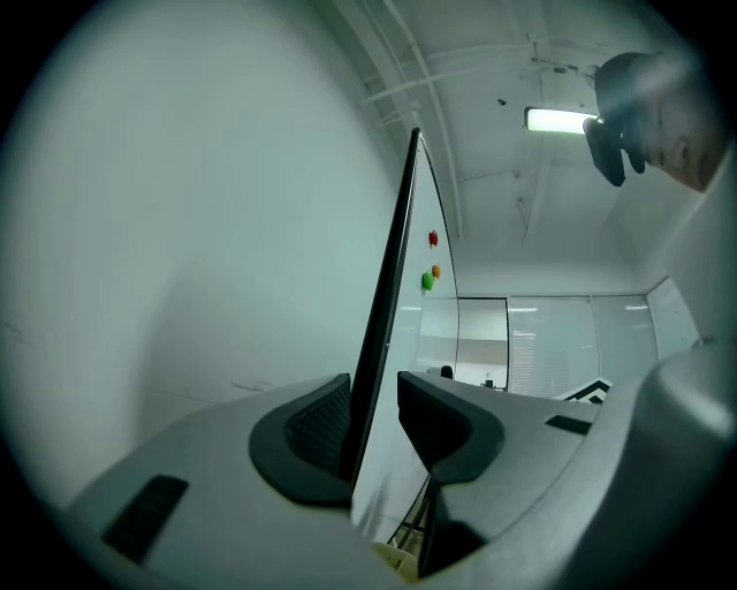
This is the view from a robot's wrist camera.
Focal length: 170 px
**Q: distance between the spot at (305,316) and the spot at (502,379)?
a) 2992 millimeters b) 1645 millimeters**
a

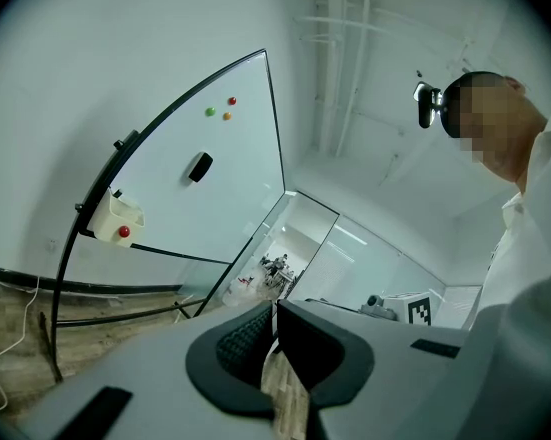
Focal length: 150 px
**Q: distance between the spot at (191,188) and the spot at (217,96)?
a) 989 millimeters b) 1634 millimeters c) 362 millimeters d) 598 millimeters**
c

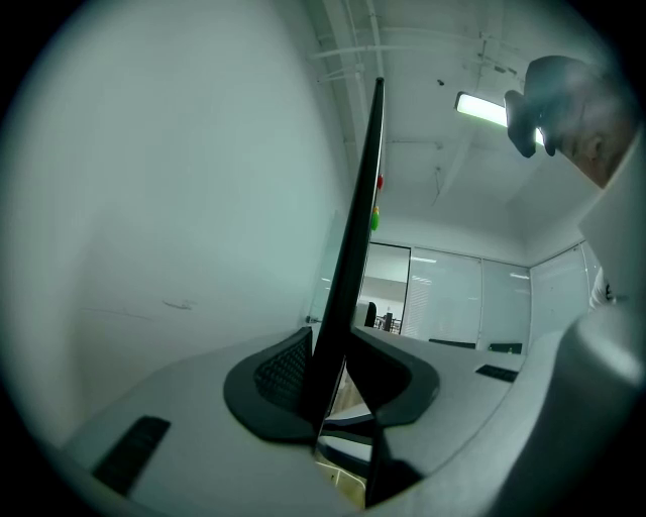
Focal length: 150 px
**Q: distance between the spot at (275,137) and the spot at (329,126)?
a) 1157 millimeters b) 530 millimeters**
a

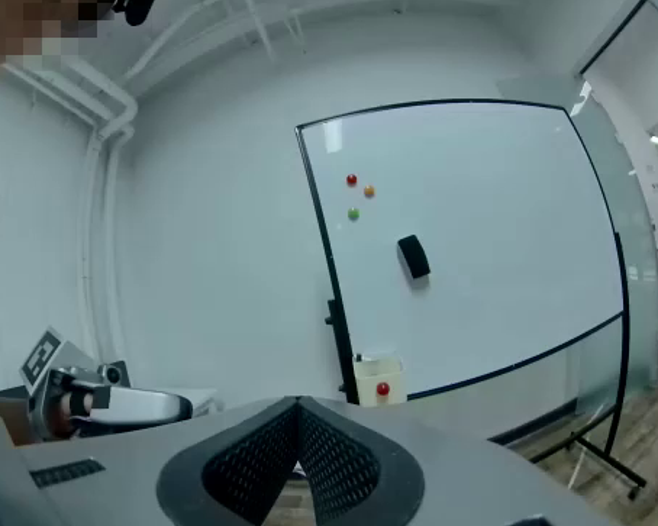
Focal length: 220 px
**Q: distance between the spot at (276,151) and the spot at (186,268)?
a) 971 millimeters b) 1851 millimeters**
a

